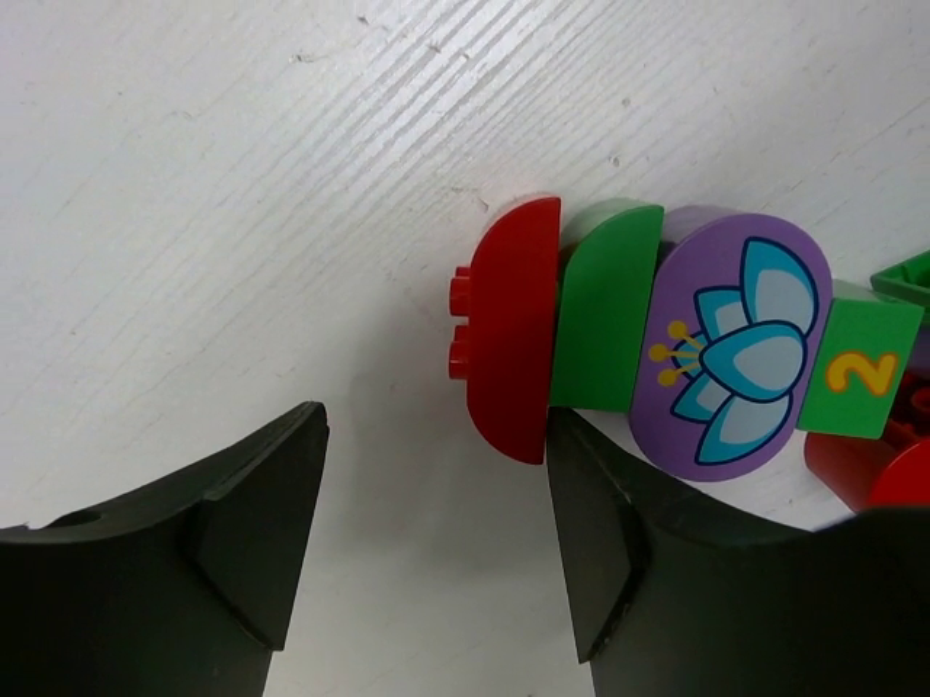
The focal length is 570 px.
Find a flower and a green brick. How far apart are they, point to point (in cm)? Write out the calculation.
Flower: pixel (744, 362), depth ≈ 12.6 cm
Green brick: pixel (869, 334), depth ≈ 12.2 cm
Offset in the image plane ≈ 2.6 cm
Depth offset = 12.6 − 12.2 = 0.4 cm
Straight-line distance = √(offset in the image plane² + depth offset²) = √(2.6² + 0.4²) = 2.6 cm
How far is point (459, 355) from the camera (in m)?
0.135
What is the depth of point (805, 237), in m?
0.118
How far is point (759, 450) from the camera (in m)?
0.133
